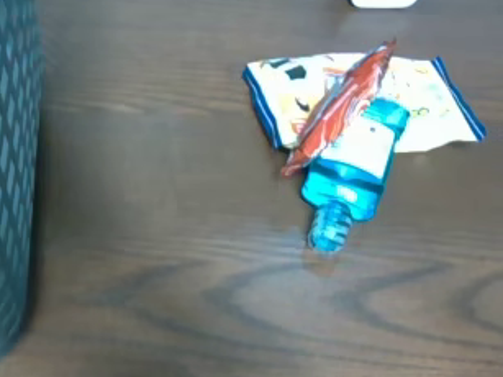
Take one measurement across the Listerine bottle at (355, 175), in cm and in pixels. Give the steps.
Actual size ≈ 6.7 cm
Edge pixels: (313, 161), (384, 186)
Size in pixels = √((384 − 313)² + (186 − 161)²) = 75 px
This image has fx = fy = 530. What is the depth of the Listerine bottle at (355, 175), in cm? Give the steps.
Depth = focal length × actual size ÷ size in pixels = 530 × 6.7 ÷ 75 = 47.3 cm
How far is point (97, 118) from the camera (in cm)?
55.8
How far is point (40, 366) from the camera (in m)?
0.41
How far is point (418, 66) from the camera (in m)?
0.56
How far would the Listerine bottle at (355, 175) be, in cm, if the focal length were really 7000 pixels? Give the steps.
Depth = focal length × actual size ÷ size in pixels = 7000 × 6.7 ÷ 75 = 625.3 cm
